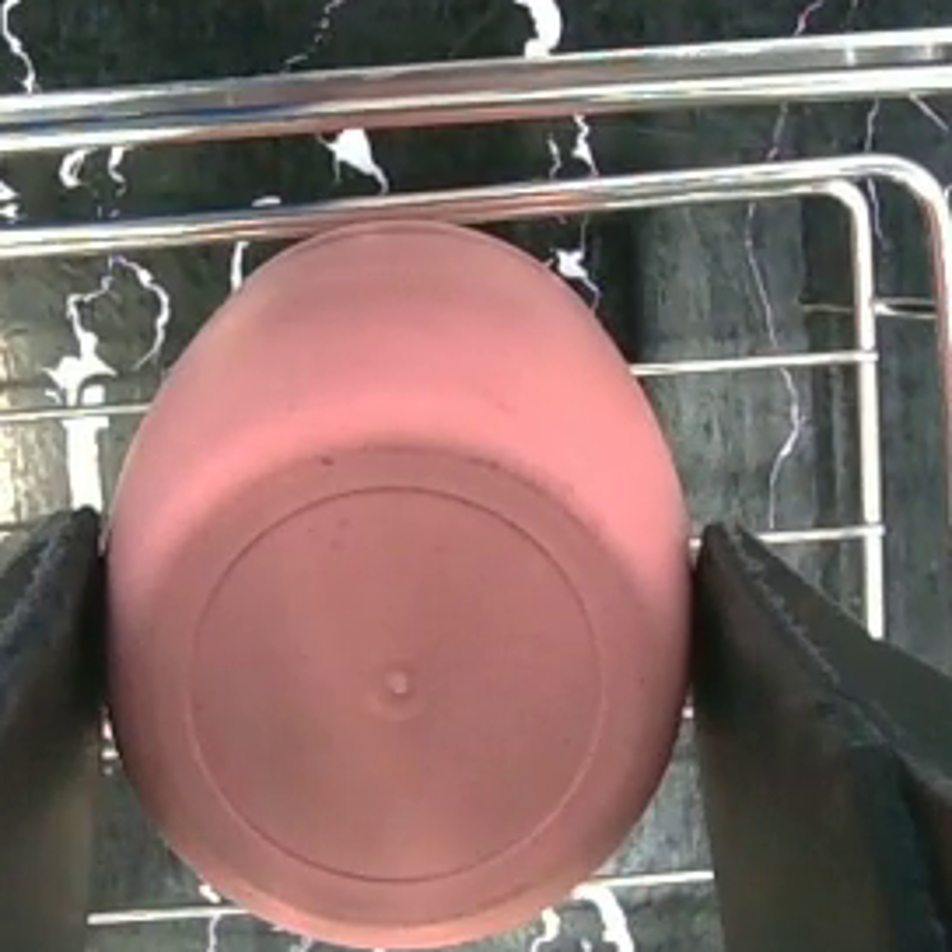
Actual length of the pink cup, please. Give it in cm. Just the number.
7.8
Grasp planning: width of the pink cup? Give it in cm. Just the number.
5.1
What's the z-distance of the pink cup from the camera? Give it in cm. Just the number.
12.0
